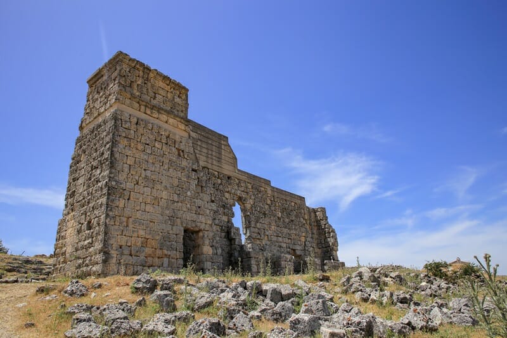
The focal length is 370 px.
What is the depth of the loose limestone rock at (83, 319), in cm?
589.8
